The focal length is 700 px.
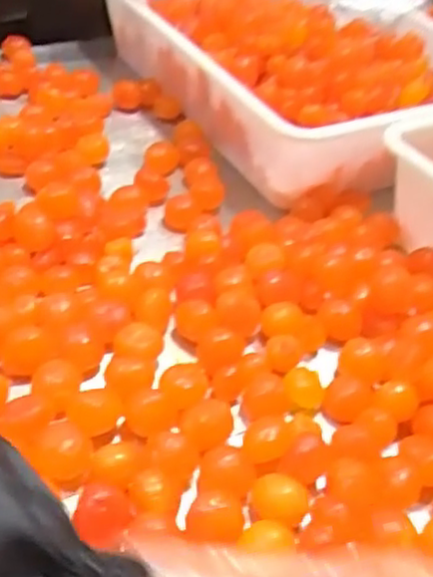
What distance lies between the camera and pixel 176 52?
69.0cm

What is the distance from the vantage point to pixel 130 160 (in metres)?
0.66

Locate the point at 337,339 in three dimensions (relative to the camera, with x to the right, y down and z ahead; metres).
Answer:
(0.086, 0.036, 0.504)

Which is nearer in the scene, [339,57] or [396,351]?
[396,351]

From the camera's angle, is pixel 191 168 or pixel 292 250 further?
pixel 191 168

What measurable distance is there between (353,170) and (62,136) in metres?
0.26

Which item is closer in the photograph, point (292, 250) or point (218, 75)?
point (292, 250)

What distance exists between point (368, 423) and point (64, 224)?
0.27 m

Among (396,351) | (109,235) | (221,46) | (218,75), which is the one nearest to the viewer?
(396,351)

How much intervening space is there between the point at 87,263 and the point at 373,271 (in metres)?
0.21

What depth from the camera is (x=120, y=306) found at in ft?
1.59

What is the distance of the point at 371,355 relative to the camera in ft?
1.56

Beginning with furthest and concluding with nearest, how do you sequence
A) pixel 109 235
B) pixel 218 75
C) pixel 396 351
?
pixel 218 75 → pixel 109 235 → pixel 396 351

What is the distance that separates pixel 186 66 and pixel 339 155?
0.19 meters

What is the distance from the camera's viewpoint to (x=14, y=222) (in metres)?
0.53

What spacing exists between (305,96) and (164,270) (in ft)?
0.78

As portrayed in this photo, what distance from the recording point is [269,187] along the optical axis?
0.63 m

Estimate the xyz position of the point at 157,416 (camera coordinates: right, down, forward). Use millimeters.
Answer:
(-35, 74, 411)

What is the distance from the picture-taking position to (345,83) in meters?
0.64

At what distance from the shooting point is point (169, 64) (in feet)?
2.38

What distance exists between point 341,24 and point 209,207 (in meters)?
0.30

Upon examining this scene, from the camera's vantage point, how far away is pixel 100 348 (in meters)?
0.47

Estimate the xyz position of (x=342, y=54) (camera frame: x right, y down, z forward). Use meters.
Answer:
(0.117, -0.217, 0.650)
